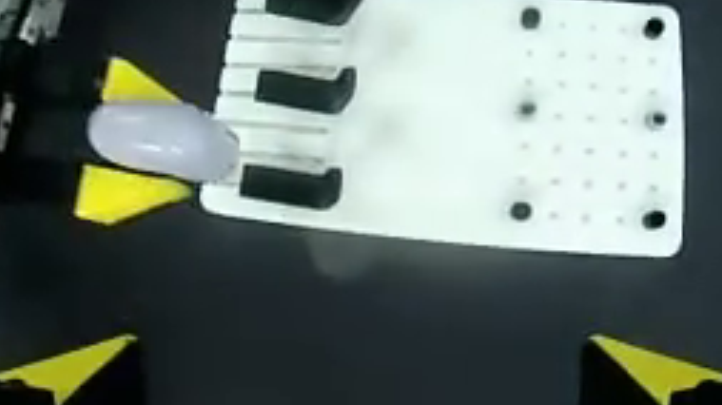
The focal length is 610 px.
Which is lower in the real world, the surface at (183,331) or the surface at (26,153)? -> The surface at (183,331).
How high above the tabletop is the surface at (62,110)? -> Roughly 6.5 inches.
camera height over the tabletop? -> Roughly 14.0 inches.
